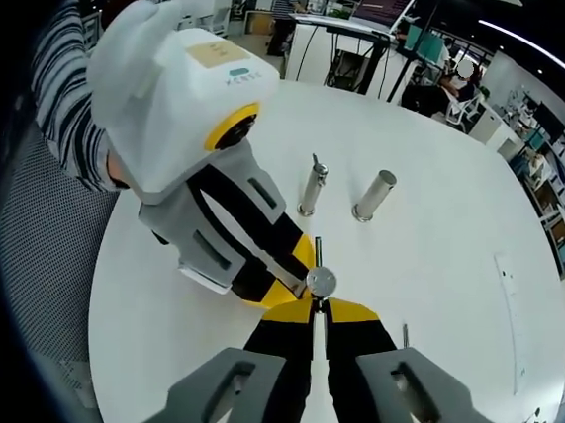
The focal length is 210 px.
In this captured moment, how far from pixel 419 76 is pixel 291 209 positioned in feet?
8.377

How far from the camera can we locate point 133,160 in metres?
0.061

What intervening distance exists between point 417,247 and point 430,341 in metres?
0.117

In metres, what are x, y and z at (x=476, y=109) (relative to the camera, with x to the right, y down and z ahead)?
(2.811, -1.541, 1.787)

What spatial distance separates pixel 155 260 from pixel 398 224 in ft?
0.897

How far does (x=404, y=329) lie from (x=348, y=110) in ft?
1.284

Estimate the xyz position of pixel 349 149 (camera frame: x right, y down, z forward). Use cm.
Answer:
(10.1, -9.4, 29.6)

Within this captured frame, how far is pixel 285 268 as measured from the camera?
0.154 metres

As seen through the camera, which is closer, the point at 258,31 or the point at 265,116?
the point at 265,116

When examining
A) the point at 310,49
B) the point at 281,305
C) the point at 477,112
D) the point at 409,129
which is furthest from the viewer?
the point at 477,112

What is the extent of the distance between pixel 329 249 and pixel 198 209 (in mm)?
138

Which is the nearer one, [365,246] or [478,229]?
[365,246]

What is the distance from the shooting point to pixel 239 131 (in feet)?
0.240

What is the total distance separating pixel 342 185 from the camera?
0.253 meters

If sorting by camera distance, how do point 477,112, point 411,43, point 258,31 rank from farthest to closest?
point 258,31 → point 477,112 → point 411,43

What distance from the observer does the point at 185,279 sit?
16.9 cm

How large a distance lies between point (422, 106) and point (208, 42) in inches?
93.24

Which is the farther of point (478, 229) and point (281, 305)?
point (478, 229)

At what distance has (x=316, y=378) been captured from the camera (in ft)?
0.432

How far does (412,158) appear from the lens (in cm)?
31.5

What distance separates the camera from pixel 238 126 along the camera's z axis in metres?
0.069

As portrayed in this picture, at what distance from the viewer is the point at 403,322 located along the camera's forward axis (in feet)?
0.530

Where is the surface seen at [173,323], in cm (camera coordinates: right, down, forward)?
(-9.7, 9.6, 14.5)
